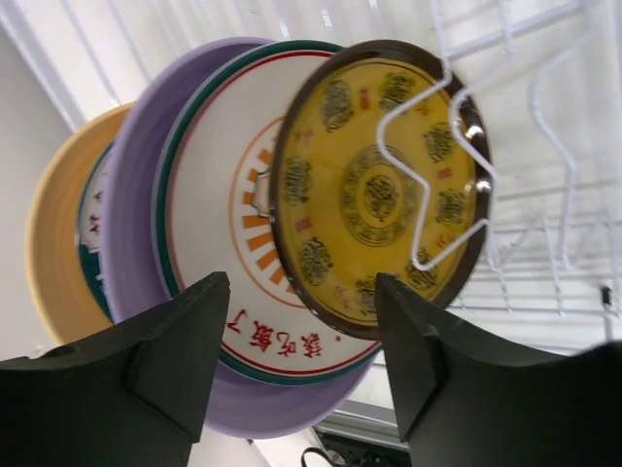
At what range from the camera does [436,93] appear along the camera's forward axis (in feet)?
0.687

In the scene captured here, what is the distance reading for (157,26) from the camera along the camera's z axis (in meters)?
0.324

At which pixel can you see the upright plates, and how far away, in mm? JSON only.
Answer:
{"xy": [218, 194], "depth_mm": 183}

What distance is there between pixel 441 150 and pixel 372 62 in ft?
0.231

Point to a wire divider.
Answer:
(428,185)

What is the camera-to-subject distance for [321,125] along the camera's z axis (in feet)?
0.598

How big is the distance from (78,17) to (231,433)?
14.02 inches

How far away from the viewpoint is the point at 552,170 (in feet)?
0.727

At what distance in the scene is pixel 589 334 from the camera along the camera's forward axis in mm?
260

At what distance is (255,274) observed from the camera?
20.0 centimetres

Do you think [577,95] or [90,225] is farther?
[90,225]

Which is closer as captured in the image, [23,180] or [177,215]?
[177,215]

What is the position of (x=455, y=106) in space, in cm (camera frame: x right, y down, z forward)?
(8.0, -7.4, 21.3)

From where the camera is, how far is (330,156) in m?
0.189

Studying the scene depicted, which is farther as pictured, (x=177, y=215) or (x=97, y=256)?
(x=97, y=256)

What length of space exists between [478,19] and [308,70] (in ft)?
0.320

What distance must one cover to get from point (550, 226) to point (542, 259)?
0.026 meters

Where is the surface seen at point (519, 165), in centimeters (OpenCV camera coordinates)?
(12.5, -4.4, 22.9)

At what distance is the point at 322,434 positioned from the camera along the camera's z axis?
0.538m
